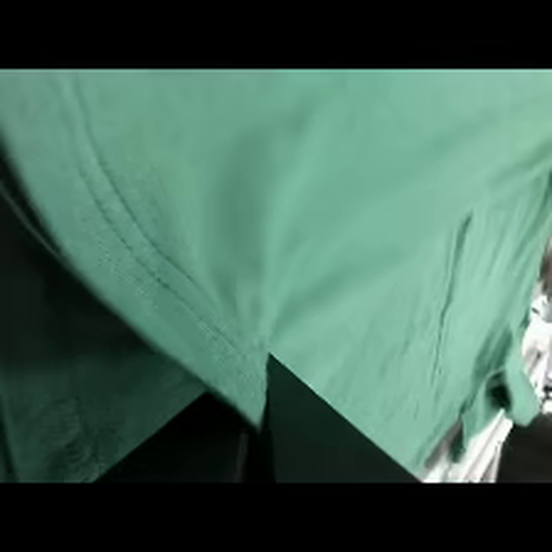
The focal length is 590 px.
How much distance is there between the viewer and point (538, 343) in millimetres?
844

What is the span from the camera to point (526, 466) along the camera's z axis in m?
0.75

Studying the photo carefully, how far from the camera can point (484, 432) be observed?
0.66 meters

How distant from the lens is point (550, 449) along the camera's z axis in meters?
0.74

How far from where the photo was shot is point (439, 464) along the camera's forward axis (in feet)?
1.79

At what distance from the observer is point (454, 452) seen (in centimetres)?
57.6
